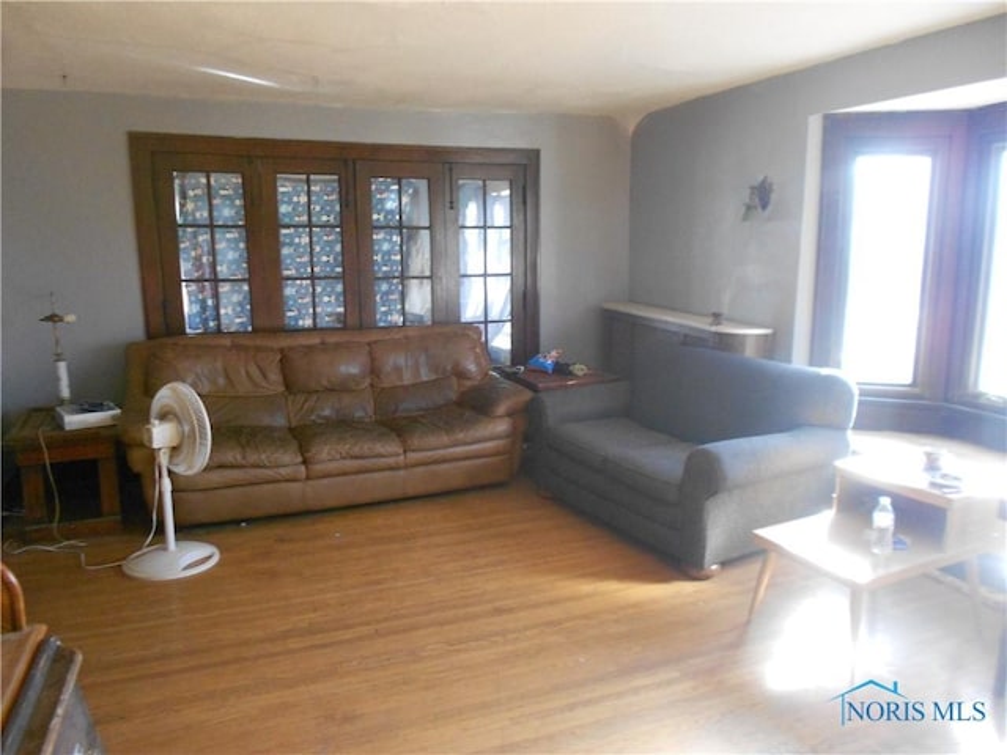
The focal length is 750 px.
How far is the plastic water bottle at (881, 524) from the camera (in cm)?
261.3
